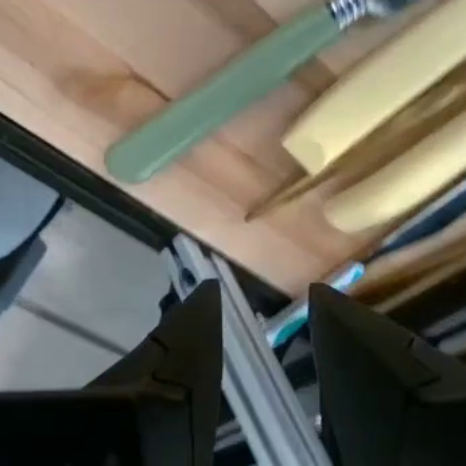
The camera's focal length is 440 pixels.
Teleop here, how wide is the utensil handle at pixel (260, 69) so I can set the jaws? Use a full sentence.
Answer:
The utensil handle at pixel (260, 69) has a width of 1.3 cm.
At what distance from the camera does the utensil handle at pixel (260, 69) appear? Use a full sentence.
Answer:
The utensil handle at pixel (260, 69) has a depth from the camera of 13.9 cm.
